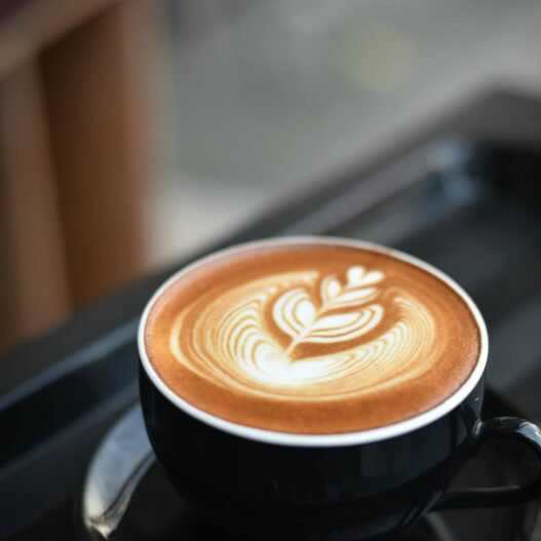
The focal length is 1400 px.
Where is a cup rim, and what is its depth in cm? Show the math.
Position in the image: (338, 435)
Edge pixels: (138, 346), (486, 361)
Size in the image = sqrt((486 - 138)^2 + (361 - 346)^2) = 348 px
Actual size: about 10.0 cm
Distance = focal length * actual size / size in the image = 1400 * 10.0 / 348 = 40.2 cm
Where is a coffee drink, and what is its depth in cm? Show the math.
Position in the image: (311, 338)
Edge pixels: (145, 332), (480, 338)
Size in the image = sqrt((480 - 145)^2 + (338 - 332)^2) = 335 px
Actual size: about 10.7 cm
Distance = focal length * actual size / size in the image = 1400 * 10.7 / 335 = 44.7 cm
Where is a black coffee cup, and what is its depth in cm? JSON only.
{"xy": [333, 466], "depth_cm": 40.1}
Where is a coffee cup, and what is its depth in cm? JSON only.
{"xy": [319, 394], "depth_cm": 41.6}
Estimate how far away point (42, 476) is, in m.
0.484
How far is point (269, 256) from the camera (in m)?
0.487
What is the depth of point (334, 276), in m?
0.478
